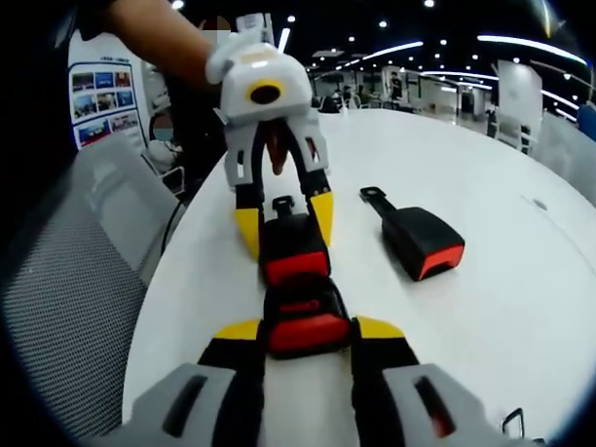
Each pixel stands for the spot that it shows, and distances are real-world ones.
Prompt: how far is it the point at 271,330 to the point at 197,342
Tell me briefly.
Response: My estimate is 7.0 cm.

Prompt: how far is it the point at 399,183 to the point at 383,188
Tell me briefly.
Response: My estimate is 3.4 cm.

Prompt: how far is it the point at 325,253 to the point at 407,314
Tell me briefly.
Response: My estimate is 7.3 cm.

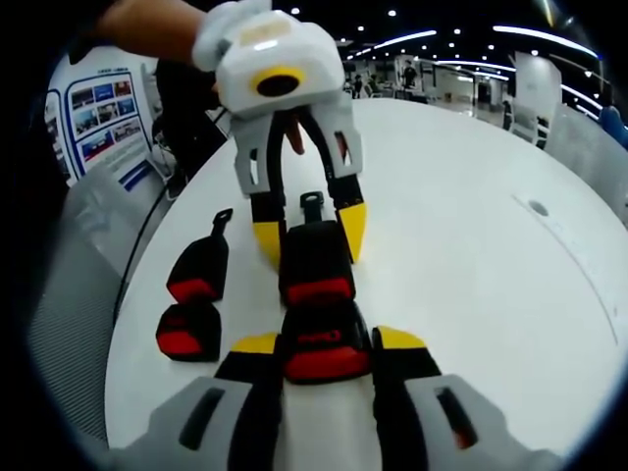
Prompt: how far is it the point at 268,187 to the point at 394,135
Tell me briefly.
Response: My estimate is 42.0 cm.

Prompt: how far is it the point at 392,180 to the point at 429,314
Tell me briefly.
Response: My estimate is 19.7 cm.

Prompt: how far is it the point at 228,90 to the point at 170,356
Tell me briefly.
Response: My estimate is 18.0 cm.

